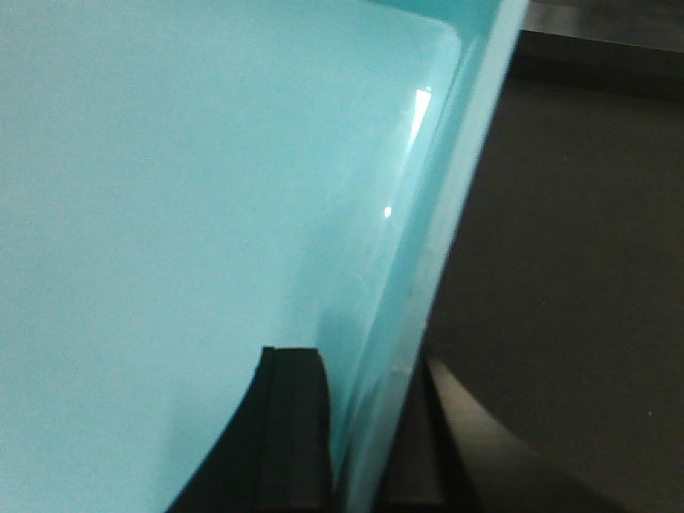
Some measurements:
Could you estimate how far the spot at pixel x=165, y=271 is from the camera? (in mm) 164 mm
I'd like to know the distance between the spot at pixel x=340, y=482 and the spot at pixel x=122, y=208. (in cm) 11.3 cm
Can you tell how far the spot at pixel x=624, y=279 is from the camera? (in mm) 541 mm
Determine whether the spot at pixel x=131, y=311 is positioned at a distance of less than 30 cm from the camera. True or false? true
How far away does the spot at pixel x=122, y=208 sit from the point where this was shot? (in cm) 16.8 cm
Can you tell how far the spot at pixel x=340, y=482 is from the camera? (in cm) 9.5 cm
